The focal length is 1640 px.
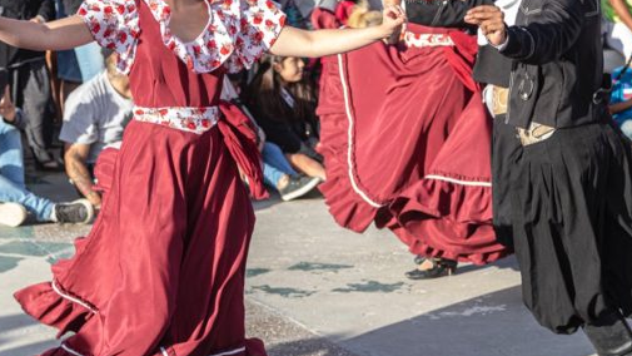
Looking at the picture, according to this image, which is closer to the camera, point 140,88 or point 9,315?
point 140,88

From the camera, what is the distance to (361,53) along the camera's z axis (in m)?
8.36

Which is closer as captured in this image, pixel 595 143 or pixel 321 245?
pixel 595 143

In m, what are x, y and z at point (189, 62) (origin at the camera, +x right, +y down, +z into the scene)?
(-0.45, -0.41, 5.85)

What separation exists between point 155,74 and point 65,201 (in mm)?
3918

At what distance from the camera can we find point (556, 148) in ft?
19.5

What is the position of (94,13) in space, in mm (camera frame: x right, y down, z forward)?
(-772, -574, 5731)

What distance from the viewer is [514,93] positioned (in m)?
6.08

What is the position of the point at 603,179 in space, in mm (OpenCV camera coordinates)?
(1047, 7, 5943)

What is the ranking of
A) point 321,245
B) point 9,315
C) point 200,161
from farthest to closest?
point 321,245
point 9,315
point 200,161

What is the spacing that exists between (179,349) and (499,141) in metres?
1.61

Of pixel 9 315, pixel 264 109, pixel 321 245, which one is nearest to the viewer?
pixel 9 315

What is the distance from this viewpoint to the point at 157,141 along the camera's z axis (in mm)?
5817

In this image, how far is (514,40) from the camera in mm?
5443

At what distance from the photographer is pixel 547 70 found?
19.4 ft

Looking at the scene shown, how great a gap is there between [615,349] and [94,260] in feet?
6.31

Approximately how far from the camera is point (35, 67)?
10285 mm

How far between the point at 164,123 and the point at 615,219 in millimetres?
1679

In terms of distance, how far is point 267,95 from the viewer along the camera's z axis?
10420 mm

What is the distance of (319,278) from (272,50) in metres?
2.35

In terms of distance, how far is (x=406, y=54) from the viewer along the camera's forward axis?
27.2 feet

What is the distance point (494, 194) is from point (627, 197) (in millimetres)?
594

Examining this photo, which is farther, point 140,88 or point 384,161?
point 384,161
